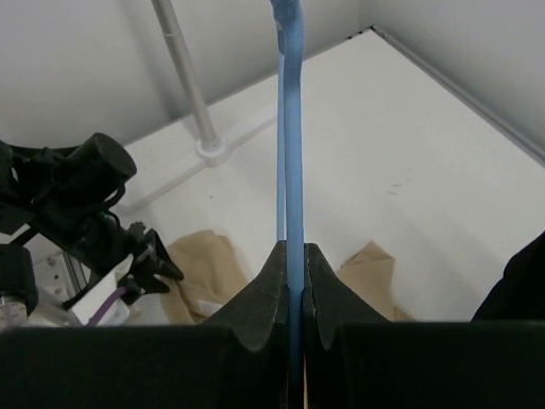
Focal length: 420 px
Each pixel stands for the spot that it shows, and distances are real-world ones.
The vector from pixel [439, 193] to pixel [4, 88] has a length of 29 inches.
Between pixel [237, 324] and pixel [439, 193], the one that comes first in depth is pixel [237, 324].
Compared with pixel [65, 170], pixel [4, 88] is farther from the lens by 13 inches.
